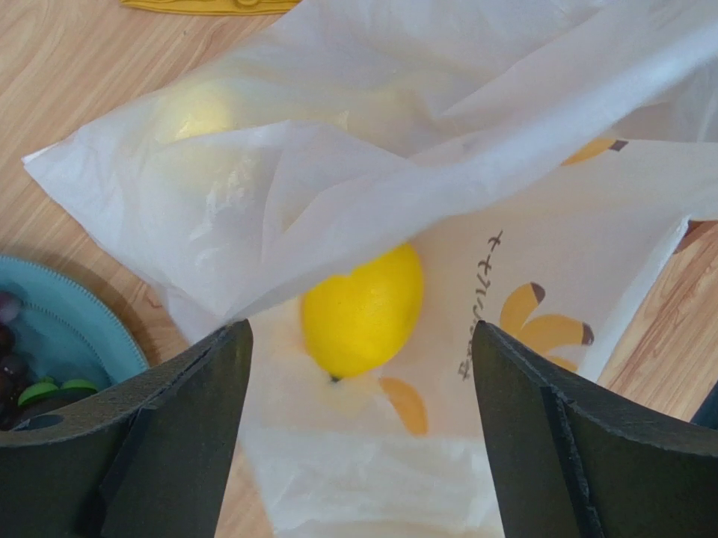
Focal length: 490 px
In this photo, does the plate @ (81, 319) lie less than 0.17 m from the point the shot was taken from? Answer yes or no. no
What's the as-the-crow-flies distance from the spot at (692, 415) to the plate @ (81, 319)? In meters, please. distance from the spot at (692, 415) to the plate @ (81, 319) is roughly 0.444 m
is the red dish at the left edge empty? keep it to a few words dish is blue, and not empty
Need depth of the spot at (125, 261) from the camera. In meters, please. Looking through the camera, the spot at (125, 261) is about 0.308 m away.
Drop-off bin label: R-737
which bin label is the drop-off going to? The drop-off bin label is R-737.
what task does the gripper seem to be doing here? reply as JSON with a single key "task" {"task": "moving yellow fruit into or out of a translucent bag"}
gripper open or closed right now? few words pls open, jaws apart
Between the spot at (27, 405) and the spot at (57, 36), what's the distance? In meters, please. The spot at (27, 405) and the spot at (57, 36) are 0.247 m apart.
